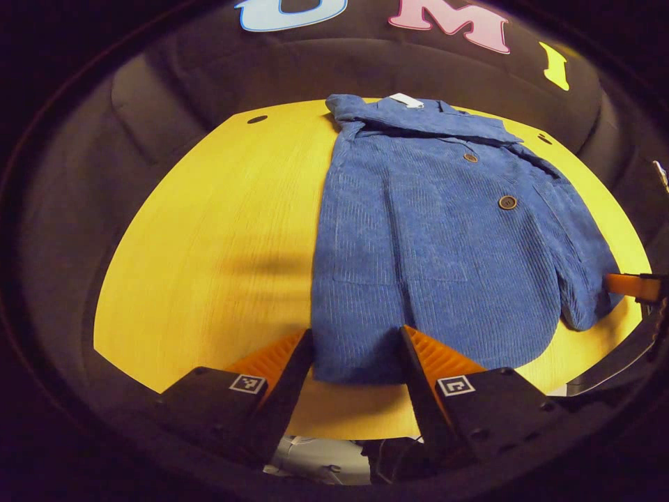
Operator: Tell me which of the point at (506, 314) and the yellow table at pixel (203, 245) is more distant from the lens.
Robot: the yellow table at pixel (203, 245)
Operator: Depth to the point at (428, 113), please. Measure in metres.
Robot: 0.375 metres
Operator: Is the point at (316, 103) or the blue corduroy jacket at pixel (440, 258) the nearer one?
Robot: the blue corduroy jacket at pixel (440, 258)
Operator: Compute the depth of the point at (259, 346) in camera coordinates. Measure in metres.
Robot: 0.161 metres
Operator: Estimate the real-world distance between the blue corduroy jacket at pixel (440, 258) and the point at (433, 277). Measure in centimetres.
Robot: 2.4 centimetres
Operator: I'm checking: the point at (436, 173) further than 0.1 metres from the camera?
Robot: yes
